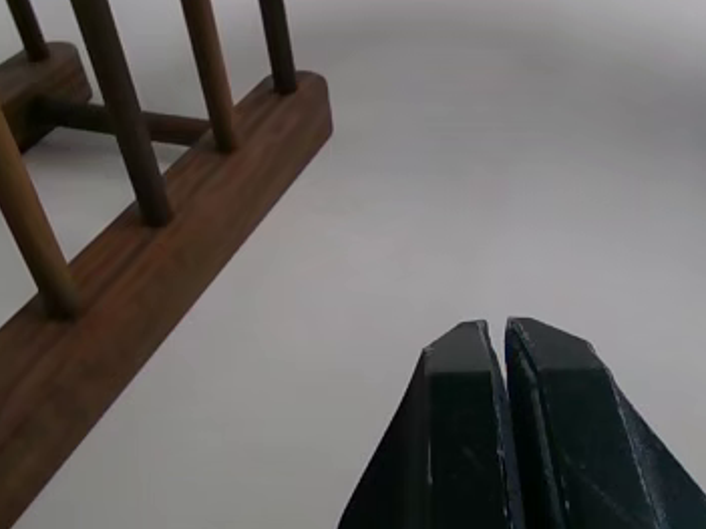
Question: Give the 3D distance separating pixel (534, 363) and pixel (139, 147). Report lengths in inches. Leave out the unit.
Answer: 5.8

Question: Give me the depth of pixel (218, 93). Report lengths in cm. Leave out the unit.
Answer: 23.0

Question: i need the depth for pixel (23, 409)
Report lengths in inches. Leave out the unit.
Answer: 6.8

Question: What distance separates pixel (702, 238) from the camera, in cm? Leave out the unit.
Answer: 21.7

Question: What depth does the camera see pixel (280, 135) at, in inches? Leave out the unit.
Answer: 9.9

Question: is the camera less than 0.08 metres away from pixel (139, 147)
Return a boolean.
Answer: False

